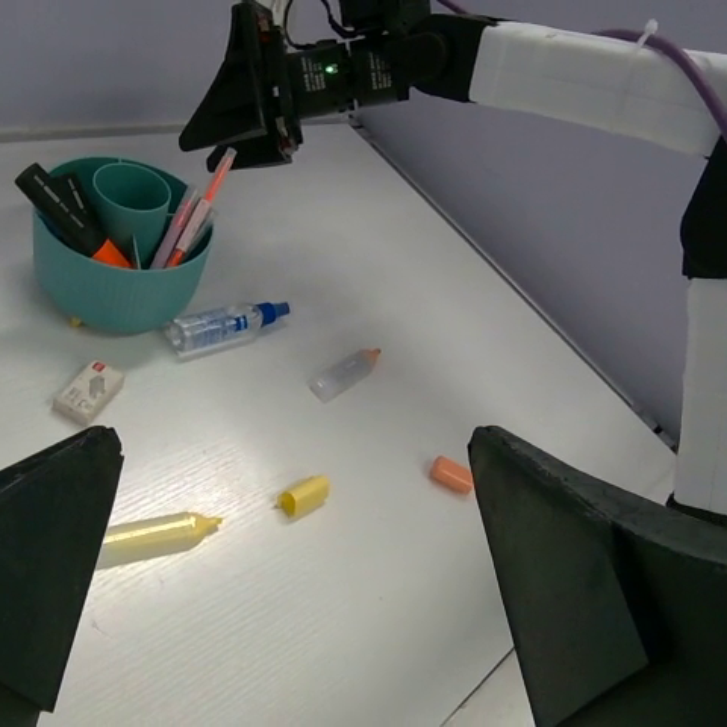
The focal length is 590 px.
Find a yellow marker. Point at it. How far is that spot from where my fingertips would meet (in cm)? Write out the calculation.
Where the fingertips would meet: at (293, 436), depth ≈ 14.9 cm
Yellow marker: at (309, 492), depth ≈ 48.3 cm
Forward = object depth - fingertip depth = 48.3 - 14.9 = 33.4 cm
Right of the fingertips ≈ 0.0 cm
Down from the fingertips ≈ 8.2 cm
Total distance = √(forward² + right² + down²) = √(33.4² + 0.0² + 8.2²) = 34.4 cm
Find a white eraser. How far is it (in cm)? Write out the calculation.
Location: (97, 382)
Opposite edges: (66, 417), (111, 368)
Span in the image = √((111 - 66)² + (417 - 368)²) = 67 px
Real span ≈ 5.3 cm
Distance from the camera = focal length × real span / span in the image = 590 × 5.3 / 67 = 46.7 cm
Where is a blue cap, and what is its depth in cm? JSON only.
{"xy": [273, 311], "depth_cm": 59.2}
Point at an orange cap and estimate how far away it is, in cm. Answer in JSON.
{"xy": [452, 476], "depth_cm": 55.6}
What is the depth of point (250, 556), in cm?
45.0
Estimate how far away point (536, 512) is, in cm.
10.8
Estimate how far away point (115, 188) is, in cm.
50.2
